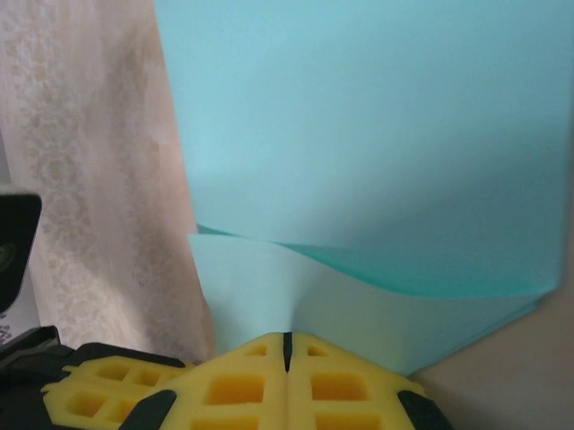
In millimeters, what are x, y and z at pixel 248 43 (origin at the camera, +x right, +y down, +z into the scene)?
(-10, -44, 88)

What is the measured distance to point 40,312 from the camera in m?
0.492

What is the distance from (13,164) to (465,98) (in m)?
0.527

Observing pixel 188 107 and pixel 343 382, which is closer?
pixel 343 382

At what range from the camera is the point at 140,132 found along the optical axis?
14.6cm

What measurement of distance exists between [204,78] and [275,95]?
32 mm

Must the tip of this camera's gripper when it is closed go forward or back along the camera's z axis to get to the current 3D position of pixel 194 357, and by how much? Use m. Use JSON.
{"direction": "forward", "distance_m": 0.054}

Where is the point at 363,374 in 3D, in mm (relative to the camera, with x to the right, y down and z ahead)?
(15, 31, 69)

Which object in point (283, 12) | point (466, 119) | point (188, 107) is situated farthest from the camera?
point (188, 107)

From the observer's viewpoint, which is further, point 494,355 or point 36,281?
point 36,281

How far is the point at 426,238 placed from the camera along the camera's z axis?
6.3 centimetres

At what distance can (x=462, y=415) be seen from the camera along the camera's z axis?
6.5cm

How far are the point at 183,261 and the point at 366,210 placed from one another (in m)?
0.089

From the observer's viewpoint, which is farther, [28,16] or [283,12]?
[28,16]

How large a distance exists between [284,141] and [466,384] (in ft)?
0.207

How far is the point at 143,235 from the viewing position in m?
0.164

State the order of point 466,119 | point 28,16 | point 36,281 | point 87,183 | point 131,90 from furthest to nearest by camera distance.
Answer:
point 36,281 > point 28,16 > point 87,183 > point 131,90 > point 466,119

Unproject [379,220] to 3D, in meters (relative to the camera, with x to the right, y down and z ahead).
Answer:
(0.018, 0.000, 0.070)

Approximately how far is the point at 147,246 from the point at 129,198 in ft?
0.084

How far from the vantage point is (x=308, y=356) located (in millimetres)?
78

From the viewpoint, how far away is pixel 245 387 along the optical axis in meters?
0.071

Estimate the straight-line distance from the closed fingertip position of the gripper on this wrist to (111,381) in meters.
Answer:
0.064

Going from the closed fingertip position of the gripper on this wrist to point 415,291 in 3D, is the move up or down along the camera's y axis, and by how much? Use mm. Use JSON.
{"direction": "up", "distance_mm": 21}

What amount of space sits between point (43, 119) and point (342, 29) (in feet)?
0.951

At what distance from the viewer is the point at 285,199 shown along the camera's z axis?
0.089 meters

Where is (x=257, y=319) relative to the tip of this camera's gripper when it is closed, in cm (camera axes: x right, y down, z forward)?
(-0.9, -0.5, 1.3)

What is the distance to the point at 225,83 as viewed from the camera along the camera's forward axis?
98 mm
